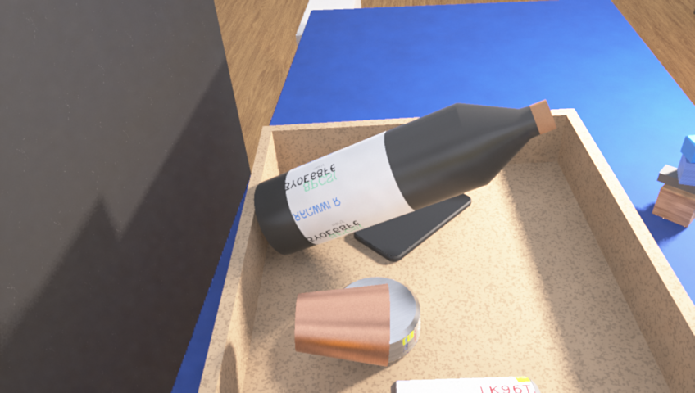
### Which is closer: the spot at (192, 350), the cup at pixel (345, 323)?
cup at pixel (345, 323)

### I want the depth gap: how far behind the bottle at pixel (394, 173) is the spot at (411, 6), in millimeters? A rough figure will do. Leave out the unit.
703

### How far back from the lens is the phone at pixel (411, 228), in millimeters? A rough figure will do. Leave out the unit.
666

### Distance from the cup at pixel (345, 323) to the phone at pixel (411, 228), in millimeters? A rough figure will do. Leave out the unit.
234

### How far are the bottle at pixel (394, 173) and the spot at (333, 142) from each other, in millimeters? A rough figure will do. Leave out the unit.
208

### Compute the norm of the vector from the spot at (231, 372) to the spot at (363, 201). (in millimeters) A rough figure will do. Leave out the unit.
203

